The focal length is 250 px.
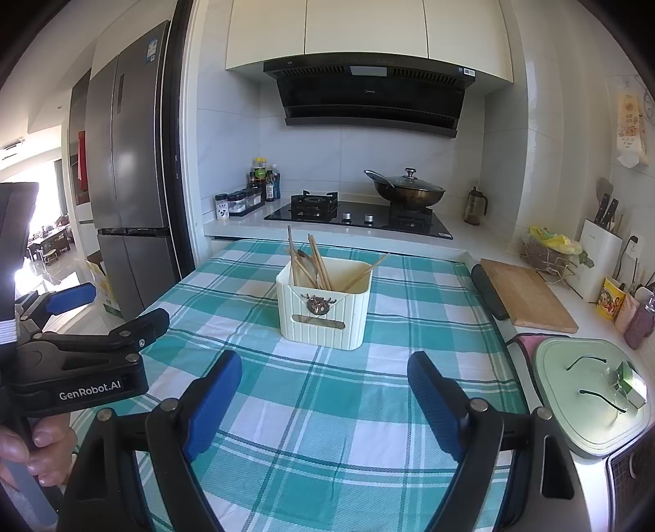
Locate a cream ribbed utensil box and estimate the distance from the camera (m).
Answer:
[325,313], 0.424 m

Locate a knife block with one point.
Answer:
[599,249]

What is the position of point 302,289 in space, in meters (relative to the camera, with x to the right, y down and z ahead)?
(-0.034, 0.011, 0.413)

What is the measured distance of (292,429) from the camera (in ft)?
1.021

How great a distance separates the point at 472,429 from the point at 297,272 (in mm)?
457

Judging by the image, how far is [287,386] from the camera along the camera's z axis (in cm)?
38.3

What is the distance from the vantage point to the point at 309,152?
126.7cm

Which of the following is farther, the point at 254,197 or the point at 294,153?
the point at 294,153

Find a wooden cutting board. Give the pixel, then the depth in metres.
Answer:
(528,295), 0.474 metres

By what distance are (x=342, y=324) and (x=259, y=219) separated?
0.736 meters

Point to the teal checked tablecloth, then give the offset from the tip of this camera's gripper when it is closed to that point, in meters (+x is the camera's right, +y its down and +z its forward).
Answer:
(327, 413), offset (0.005, 0.157, 0.209)

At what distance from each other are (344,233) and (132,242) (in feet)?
3.668

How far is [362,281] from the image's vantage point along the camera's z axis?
467mm

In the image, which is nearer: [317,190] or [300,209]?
[300,209]

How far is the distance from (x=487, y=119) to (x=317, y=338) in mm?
1367

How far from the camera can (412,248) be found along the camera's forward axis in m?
0.814

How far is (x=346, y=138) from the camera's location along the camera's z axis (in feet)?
3.901

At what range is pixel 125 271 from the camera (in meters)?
1.188

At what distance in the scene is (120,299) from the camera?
1.354 meters

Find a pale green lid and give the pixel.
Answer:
[590,393]

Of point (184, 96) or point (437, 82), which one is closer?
point (184, 96)

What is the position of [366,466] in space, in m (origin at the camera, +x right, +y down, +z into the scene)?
(0.056, 0.239, 0.261)
